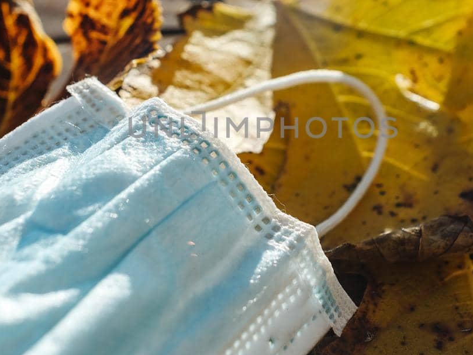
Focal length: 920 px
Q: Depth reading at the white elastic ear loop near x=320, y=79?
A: 26 cm
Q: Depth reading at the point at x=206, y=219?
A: 22 cm
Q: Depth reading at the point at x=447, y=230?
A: 23 cm
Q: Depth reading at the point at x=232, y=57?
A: 28 cm
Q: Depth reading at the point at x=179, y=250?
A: 22 cm
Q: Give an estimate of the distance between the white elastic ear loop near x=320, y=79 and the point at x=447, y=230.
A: 6 cm
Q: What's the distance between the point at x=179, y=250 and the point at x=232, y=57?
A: 8 cm
